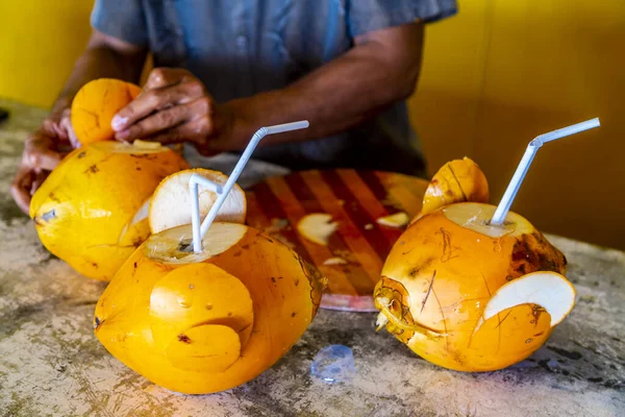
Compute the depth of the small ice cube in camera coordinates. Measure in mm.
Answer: 832 millimetres
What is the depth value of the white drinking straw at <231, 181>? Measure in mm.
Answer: 736 millimetres
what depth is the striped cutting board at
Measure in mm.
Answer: 1096 millimetres
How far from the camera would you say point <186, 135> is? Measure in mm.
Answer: 1068 millimetres
